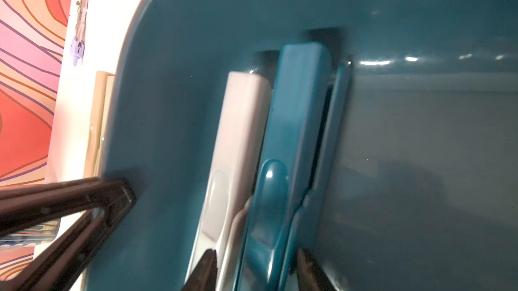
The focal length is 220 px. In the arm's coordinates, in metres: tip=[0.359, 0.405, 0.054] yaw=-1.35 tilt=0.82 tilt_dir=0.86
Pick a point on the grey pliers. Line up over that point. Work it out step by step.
Grey pliers: pixel (245, 119)
Spot straight below the gripper: (267, 256)
Offset right in the image ≈ -0.011 m
Offset up in the image ≈ 0.062 m
Image right, in the arm's axes = (cos(yaw), sin(yaw)) = (cos(-1.35), sin(-1.35)) = (0.219, -0.976)
Image up, in the arm's axes = (-sin(yaw), cos(yaw)) = (0.976, 0.219)
Move = offset right × image right + offset up × image up = -0.011 × (0.219, -0.976) + 0.062 × (0.976, 0.219) = (0.058, 0.024) m
Target = tip + move = (0.359, 0.405) + (0.058, 0.024) = (0.417, 0.429) m
Length of the move = √(0.058² + 0.024²) = 0.063 m
Already lined up (within 0.02 m)? 0.063 ≥ 0.02, so no
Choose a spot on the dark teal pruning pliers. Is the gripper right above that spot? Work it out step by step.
Dark teal pruning pliers: pixel (298, 113)
Spot straight below the gripper: (267, 256)
Offset right in the image ≈ 0.018 m
Offset up in the image ≈ 0.062 m
Image right, in the arm's axes = (cos(yaw), sin(yaw)) = (cos(-1.35), sin(-1.35)) = (0.219, -0.976)
Image up, in the arm's axes = (-sin(yaw), cos(yaw)) = (0.976, 0.219)
Move = offset right × image right + offset up × image up = 0.018 × (0.219, -0.976) + 0.062 × (0.976, 0.219) = (0.064, -0.004) m
Target = tip + move = (0.359, 0.405) + (0.064, -0.004) = (0.423, 0.401) m
Length of the move = √(0.064² + (-0.004)²) = 0.064 m
Lined up (within 0.02 m)? 0.064 ≥ 0.02, so no
